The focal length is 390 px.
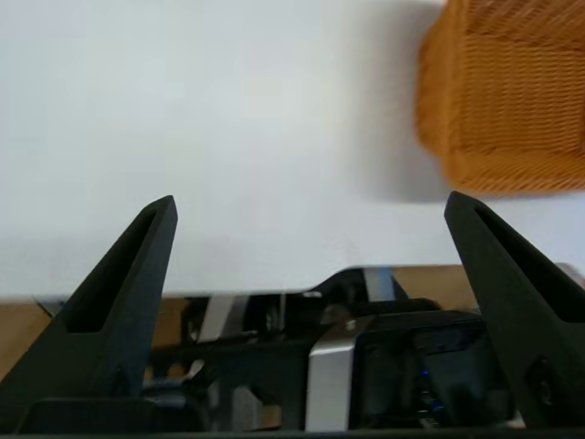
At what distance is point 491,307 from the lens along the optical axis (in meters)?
0.102

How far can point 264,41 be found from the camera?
36.3cm

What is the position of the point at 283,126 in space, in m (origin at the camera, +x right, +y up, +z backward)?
(-0.009, 0.089, -0.380)

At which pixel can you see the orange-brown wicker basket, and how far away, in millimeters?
(543, 97), 450 millimeters

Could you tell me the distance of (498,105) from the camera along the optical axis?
43.6 centimetres

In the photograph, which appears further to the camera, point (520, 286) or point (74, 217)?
point (74, 217)

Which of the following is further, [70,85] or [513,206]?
[513,206]

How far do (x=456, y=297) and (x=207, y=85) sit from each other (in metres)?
0.369

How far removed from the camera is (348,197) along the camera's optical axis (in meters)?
0.412

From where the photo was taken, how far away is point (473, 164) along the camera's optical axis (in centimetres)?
38.7

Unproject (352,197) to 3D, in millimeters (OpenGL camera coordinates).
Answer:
(63, 22, -413)

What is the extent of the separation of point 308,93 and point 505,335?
32.6 cm

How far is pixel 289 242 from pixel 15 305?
25.0cm

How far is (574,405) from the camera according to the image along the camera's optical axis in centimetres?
7.2

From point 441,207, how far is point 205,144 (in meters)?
0.270

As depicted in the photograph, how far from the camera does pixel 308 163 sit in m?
0.393

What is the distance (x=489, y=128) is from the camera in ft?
1.435

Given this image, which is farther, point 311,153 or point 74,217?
point 311,153
